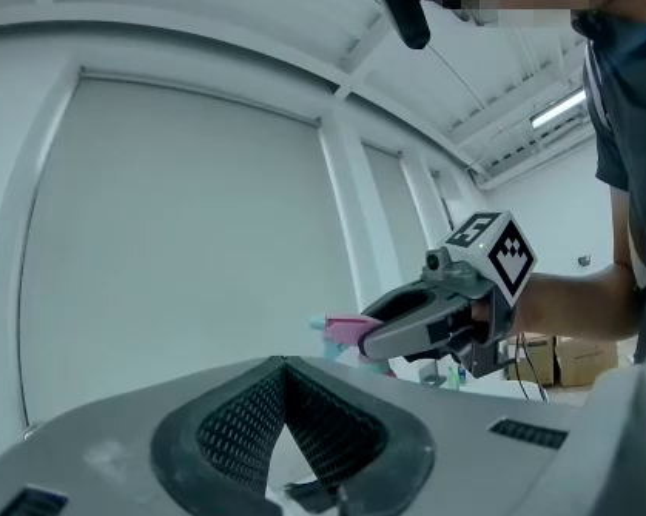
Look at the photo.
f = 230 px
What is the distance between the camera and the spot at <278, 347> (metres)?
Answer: approx. 0.946 metres
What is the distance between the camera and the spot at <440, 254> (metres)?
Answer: approx. 0.264 metres
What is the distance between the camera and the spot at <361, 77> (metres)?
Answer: approx. 1.322 metres
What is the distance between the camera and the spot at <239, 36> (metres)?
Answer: approx. 0.859 metres
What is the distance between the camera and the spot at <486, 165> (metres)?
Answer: approx. 2.927 metres
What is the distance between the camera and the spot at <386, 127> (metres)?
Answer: approx. 1.773 metres
